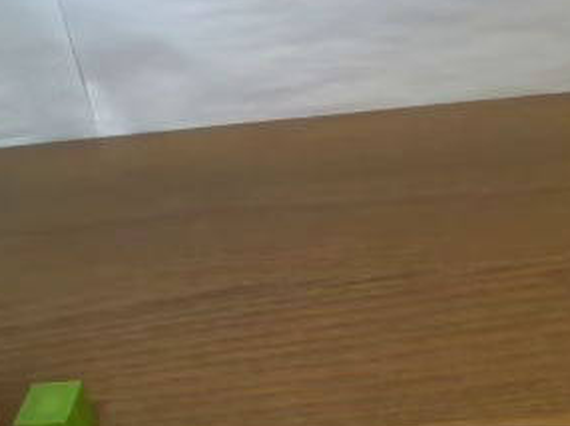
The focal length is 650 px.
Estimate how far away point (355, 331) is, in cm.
37.5
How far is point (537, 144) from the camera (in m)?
0.54
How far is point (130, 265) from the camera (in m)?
0.46
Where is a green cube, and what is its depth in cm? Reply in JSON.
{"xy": [56, 417], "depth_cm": 31.5}
